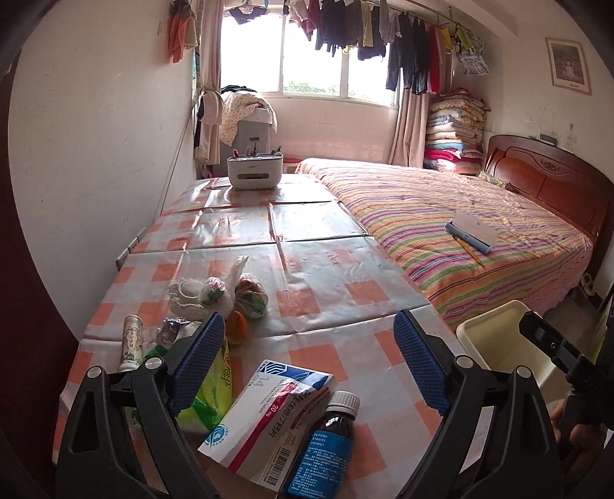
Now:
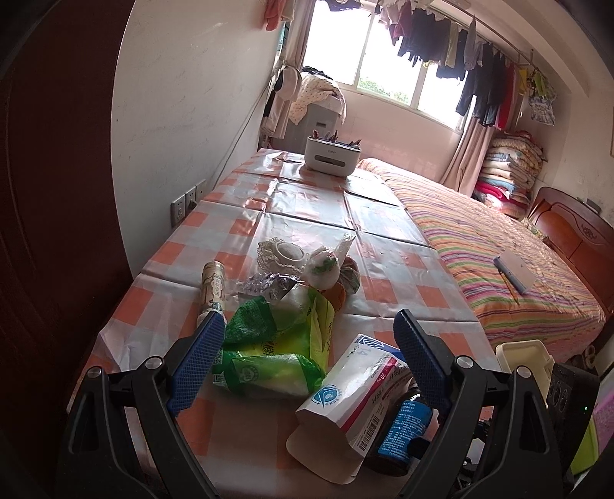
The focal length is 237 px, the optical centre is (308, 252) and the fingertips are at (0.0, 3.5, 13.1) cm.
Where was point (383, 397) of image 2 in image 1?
[292, 426]
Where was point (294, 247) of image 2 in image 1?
[195, 283]
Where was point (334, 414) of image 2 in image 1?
[217, 455]
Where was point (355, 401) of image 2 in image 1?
[240, 440]
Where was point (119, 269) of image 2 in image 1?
[66, 338]
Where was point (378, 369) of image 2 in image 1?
[269, 401]
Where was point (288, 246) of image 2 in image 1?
[189, 284]
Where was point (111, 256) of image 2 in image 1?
[54, 329]
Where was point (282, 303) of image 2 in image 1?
[175, 346]
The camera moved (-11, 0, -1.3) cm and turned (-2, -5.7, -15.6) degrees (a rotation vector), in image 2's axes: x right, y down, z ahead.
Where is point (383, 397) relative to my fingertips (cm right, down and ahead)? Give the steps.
Same point in image 1: (292, 426)
Lens distortion: too large to triangulate
Depth ≈ 17.5 cm
Right of the camera ≈ 6.7 cm
Down from the camera ≈ 12.9 cm
Offset = (right, down, depth) - fingertips = (6.7, 12.9, 17.5) - (0.0, 3.5, 13.1) = (6.7, 9.4, 4.4) cm
Would the fingertips close on that exact spot? no
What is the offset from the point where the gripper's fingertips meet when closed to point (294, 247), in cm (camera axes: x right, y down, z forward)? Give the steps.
Same point in image 1: (195, 283)
Lens distortion: too large to triangulate
Depth ≈ 32.9 cm
Right of the camera = (x - centre x) · depth / focal length = (294 - 308) · 32.9 / 237 = -1.9 cm
Down from the camera = (y - centre y) · depth / focal length = (247 - 252) · 32.9 / 237 = -0.7 cm
Offset = (right, down, depth) - fingertips = (-1.9, -0.7, 32.9) - (0.0, 3.5, 13.1) = (-1.9, -4.2, 19.8) cm
Would the fingertips close on that exact spot? no
